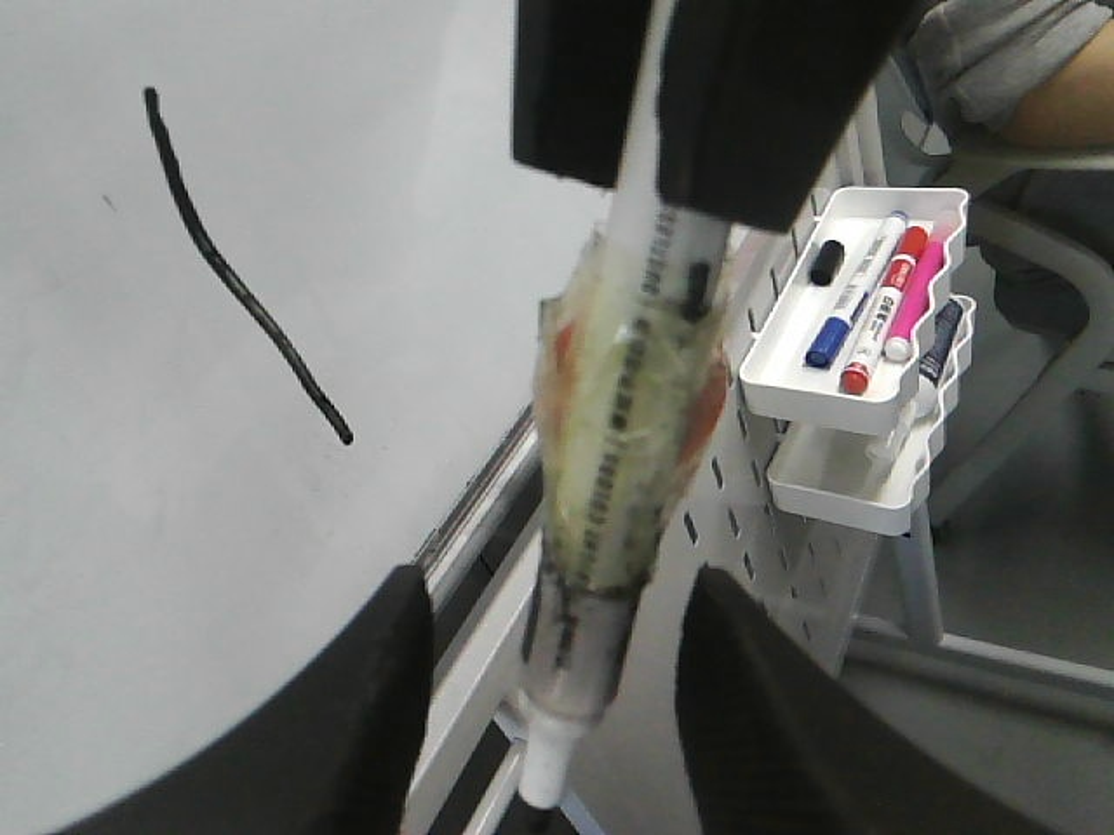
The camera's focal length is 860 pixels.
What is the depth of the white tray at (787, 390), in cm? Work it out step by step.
Physical size ≈ 9.2 cm
Opposite edges: (791, 277), (934, 328)
Size in the image = √((934 − 791)² + (328 − 277)²) = 152 px
Depth = focal length × physical size ÷ size in the image = 860 × 9.2 ÷ 152 = 52.1 cm
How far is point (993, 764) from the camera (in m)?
0.979
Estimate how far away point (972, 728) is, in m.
1.016
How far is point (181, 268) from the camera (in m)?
0.192
